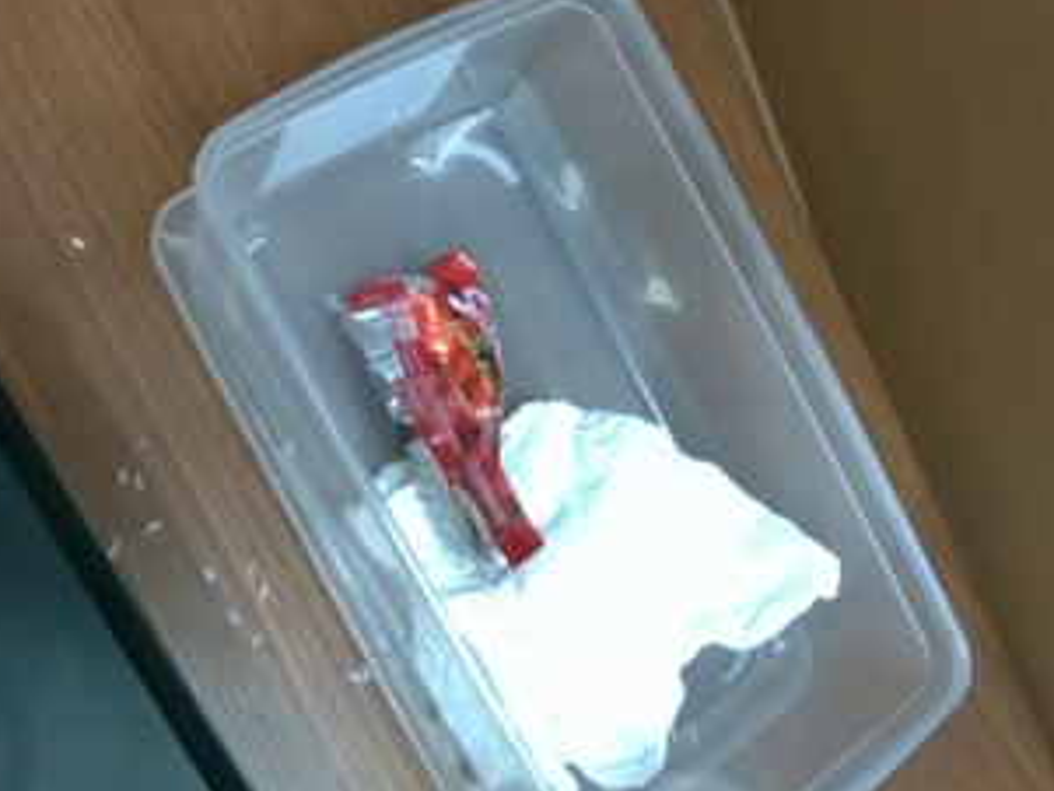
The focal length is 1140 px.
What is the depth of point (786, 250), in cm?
57.2
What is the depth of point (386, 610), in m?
0.468
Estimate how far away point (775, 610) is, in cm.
47.7
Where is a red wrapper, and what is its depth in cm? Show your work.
Location: (418, 316)
Endpoints: (408, 278), (497, 547)
Size in the image = sqrt((497 - 408)^2 + (547 - 278)^2) = 283 px
True size ≈ 11.8 cm
Depth = focal length * true size / size in the image = 1140 * 11.8 / 283 = 47.5 cm
